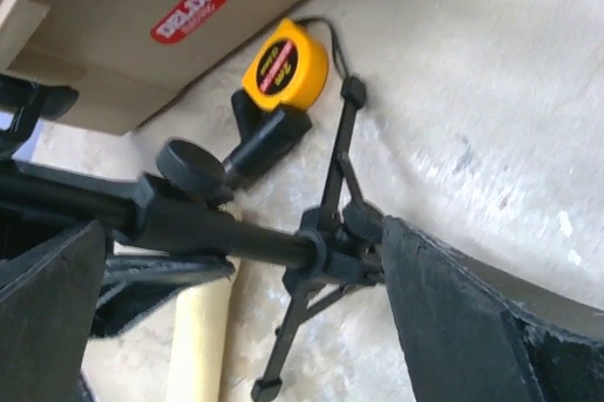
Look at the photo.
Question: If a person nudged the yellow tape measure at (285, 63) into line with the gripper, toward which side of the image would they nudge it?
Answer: left

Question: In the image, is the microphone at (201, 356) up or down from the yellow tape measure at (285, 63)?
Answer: down

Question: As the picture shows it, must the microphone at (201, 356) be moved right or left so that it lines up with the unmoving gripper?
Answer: right

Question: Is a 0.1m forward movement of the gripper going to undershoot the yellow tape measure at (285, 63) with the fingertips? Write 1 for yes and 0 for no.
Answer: 1

